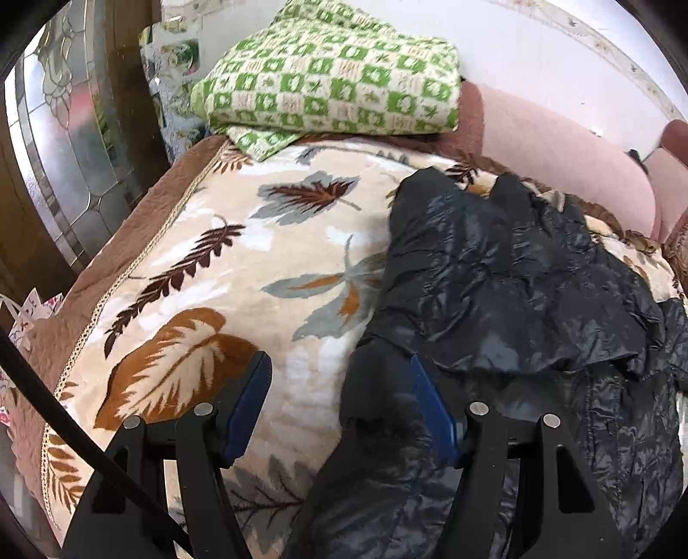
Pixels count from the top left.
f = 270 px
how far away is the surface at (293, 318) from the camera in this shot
Approx. 22.1 cm.
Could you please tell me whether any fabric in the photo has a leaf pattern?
Yes, the blanket spread across the bed has a leaf pattern.
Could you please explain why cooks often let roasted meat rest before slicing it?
Resting helps the meat hold on to more of its juices when it is cut.
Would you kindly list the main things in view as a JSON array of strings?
["jacket", "blanket with leaves", "folded checked fabric", "patterned glass panel", "gripper fingers"]
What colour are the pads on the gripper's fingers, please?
Dark blue
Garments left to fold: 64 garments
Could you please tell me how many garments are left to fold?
64 garments
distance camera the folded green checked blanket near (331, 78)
Approx. 32.6 cm.
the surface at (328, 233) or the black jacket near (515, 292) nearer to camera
The black jacket near (515, 292).
